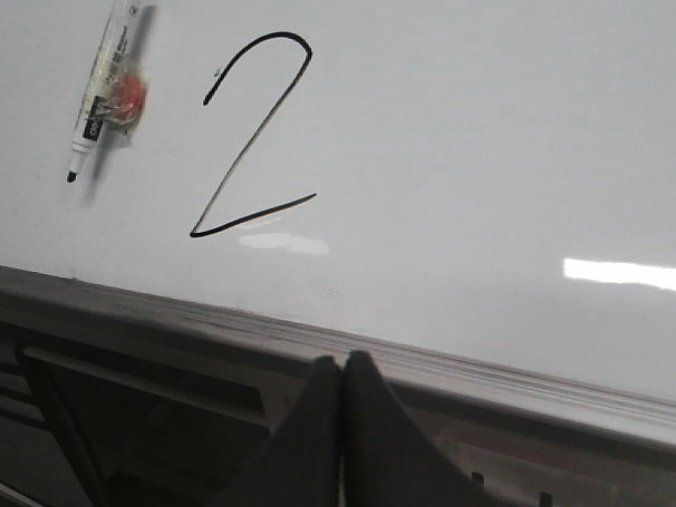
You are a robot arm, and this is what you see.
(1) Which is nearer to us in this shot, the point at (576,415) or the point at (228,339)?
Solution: the point at (576,415)
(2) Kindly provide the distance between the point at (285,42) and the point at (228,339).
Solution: about 7.0 inches
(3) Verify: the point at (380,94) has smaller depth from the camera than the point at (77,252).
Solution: yes
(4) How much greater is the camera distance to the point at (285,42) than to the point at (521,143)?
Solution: about 2.6 inches
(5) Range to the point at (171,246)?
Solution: about 13.7 inches
